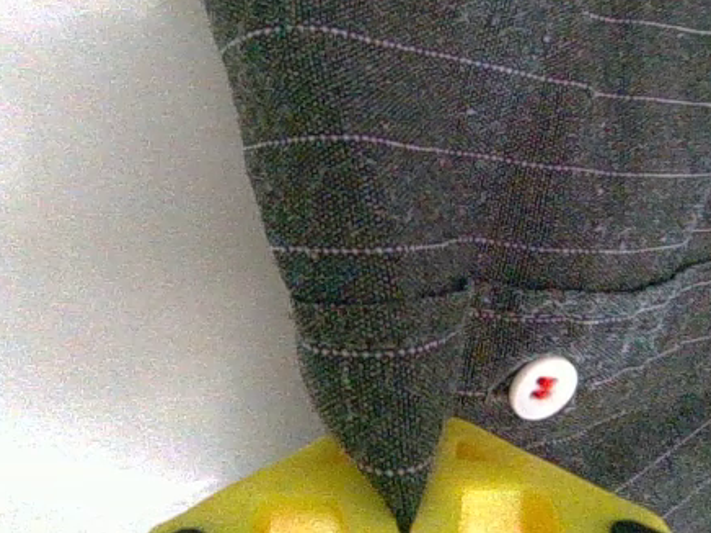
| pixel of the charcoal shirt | (561,74) |
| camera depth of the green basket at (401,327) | Can't see any green basket |
